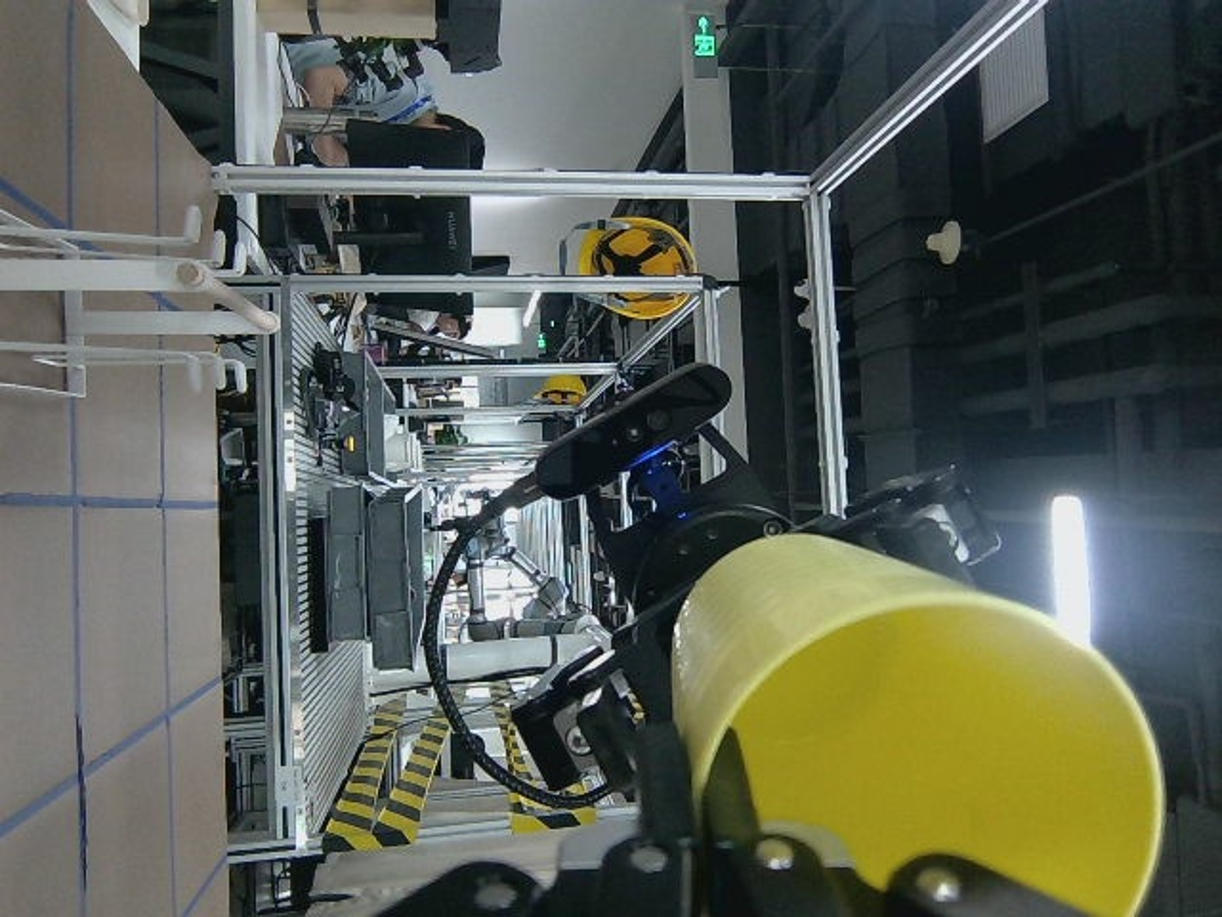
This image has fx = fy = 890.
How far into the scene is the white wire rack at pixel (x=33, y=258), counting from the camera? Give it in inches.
28.0 in
